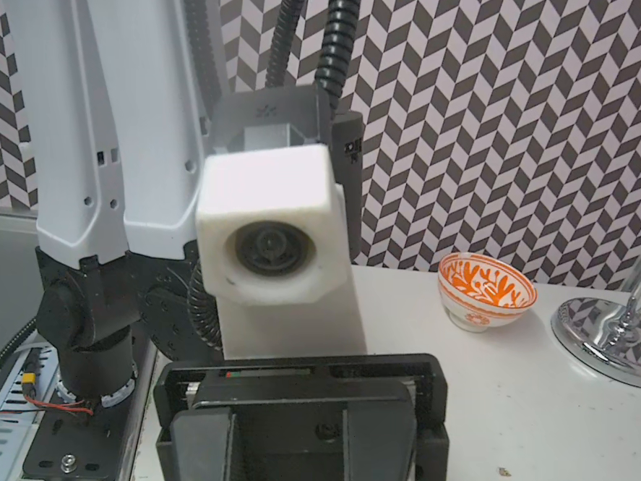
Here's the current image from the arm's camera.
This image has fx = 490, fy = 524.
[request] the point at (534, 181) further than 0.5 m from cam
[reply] Yes
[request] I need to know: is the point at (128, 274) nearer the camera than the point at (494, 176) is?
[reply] Yes
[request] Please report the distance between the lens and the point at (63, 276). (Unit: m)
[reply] About 0.31 m.
